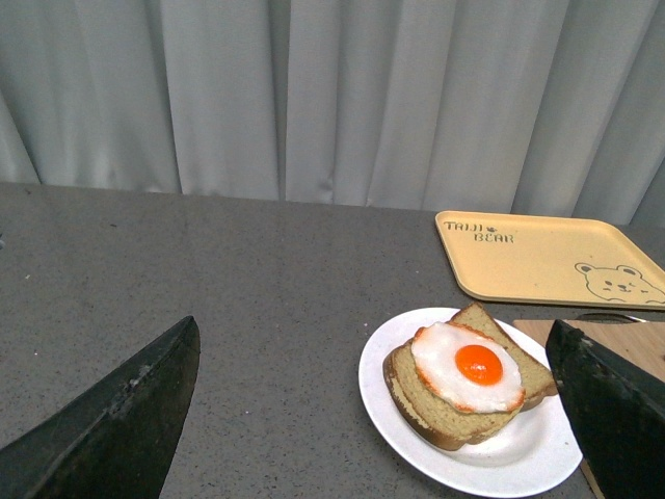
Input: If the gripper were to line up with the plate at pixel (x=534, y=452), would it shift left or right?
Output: right
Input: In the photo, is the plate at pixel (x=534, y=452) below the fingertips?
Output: yes
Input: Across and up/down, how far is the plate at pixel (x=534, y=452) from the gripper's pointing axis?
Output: 159 mm to the right and 247 mm down
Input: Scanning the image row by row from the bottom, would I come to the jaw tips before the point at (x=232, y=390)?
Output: no
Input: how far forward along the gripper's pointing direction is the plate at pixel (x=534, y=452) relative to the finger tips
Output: 136 mm
